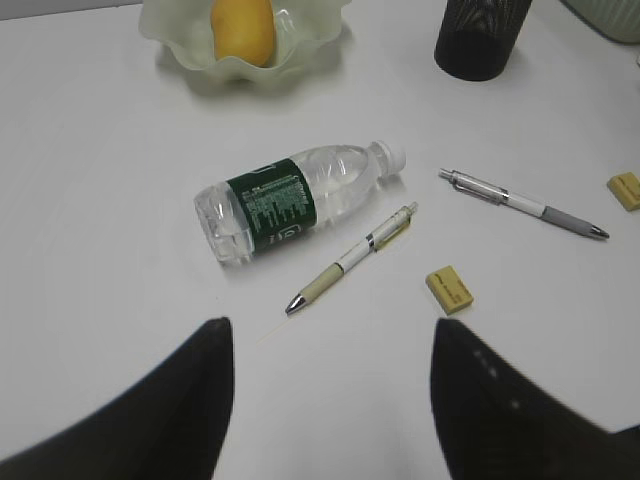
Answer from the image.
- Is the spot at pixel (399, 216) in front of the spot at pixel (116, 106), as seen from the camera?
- Yes.
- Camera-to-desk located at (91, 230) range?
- Around 408 mm.
